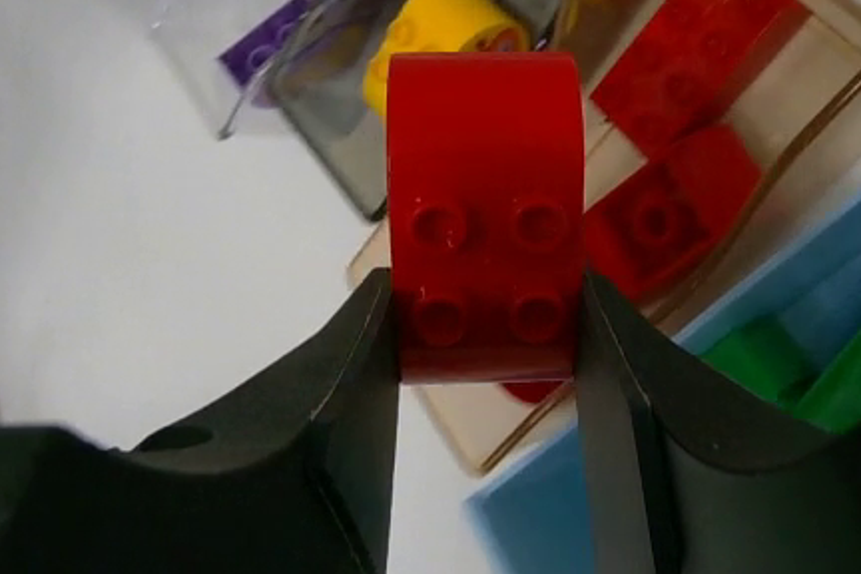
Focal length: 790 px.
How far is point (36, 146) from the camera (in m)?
0.548
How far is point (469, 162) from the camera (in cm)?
12.5
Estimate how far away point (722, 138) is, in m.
0.234
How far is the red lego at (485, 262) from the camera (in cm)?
13.1
